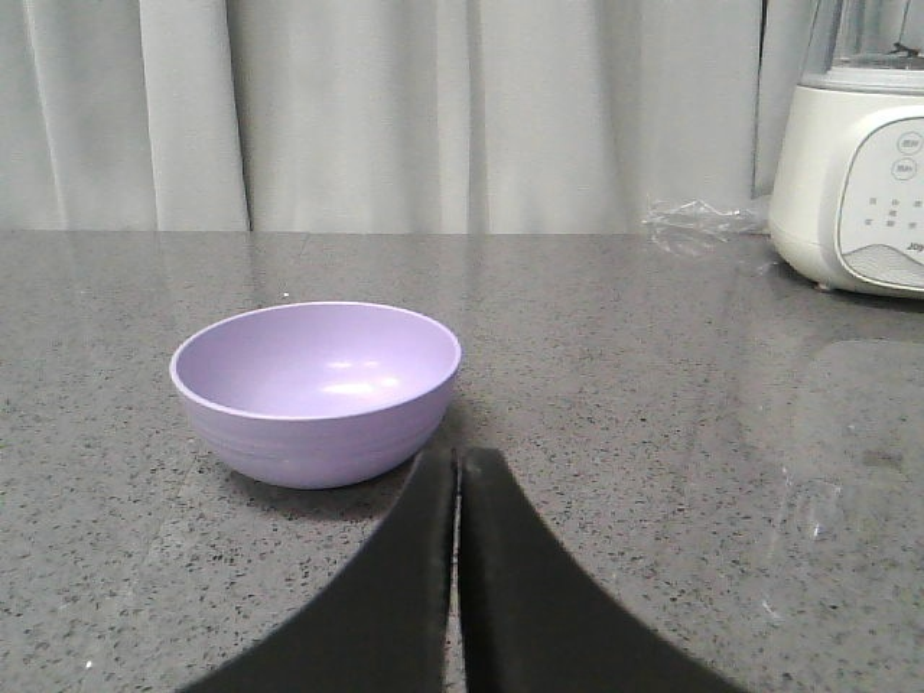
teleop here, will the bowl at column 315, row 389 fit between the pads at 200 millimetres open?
yes

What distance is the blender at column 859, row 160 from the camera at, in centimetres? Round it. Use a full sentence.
The distance from the camera to the blender at column 859, row 160 is 55 centimetres.

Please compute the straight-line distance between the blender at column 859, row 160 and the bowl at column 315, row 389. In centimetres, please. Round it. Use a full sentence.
The real-world distance between the blender at column 859, row 160 and the bowl at column 315, row 389 is approximately 44 centimetres.

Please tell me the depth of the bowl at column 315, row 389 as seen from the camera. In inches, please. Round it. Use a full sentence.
The range from the camera to the bowl at column 315, row 389 is 15 inches.

